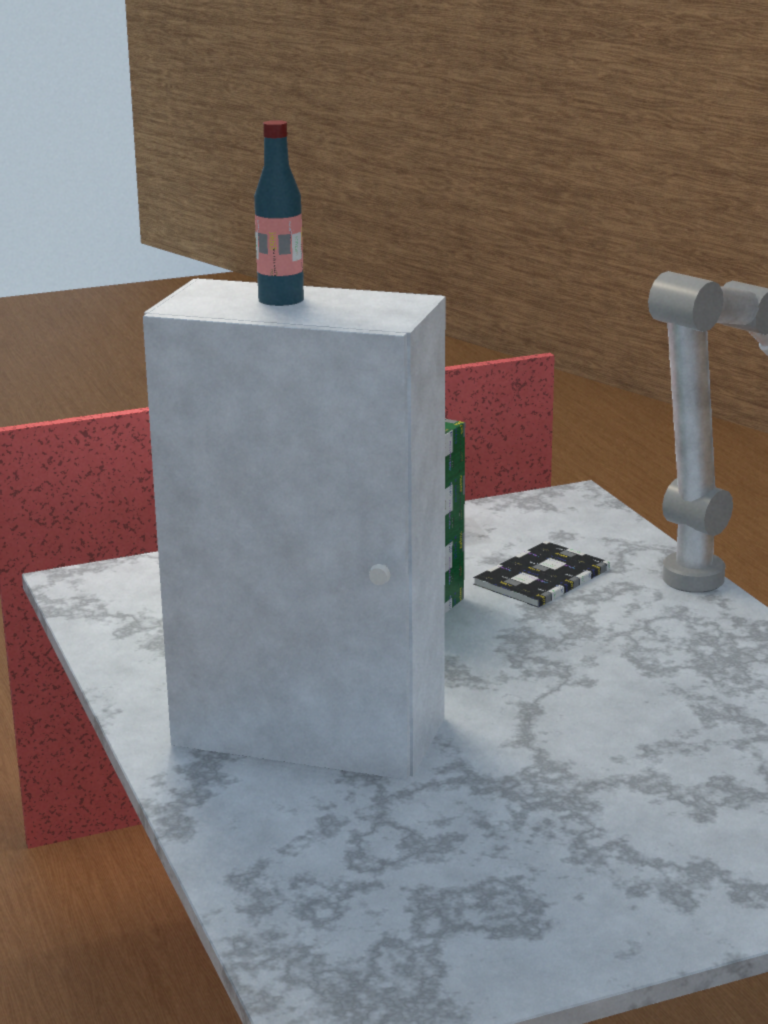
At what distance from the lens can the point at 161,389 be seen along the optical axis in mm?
2318

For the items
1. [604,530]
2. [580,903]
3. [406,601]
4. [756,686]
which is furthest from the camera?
[604,530]

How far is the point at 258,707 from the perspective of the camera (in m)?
2.461

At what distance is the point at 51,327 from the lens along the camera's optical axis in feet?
22.193

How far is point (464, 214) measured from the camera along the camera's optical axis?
6.363m

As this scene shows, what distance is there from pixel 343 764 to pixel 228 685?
0.192 meters

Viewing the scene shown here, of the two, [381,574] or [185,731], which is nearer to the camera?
[381,574]

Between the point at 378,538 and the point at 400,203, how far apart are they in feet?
14.594

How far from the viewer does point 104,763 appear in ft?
11.467

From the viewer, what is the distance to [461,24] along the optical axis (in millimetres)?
6124

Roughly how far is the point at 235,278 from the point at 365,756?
16.871ft

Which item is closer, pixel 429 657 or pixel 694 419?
pixel 429 657

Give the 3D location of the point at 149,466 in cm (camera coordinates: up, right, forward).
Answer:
(8.4, -43.4, 330.6)

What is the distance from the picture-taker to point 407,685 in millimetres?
2384

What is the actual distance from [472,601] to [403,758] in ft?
1.895

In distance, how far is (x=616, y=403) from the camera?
19.324ft

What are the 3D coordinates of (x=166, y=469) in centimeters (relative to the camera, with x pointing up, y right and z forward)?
(5.6, -28.7, 236.1)
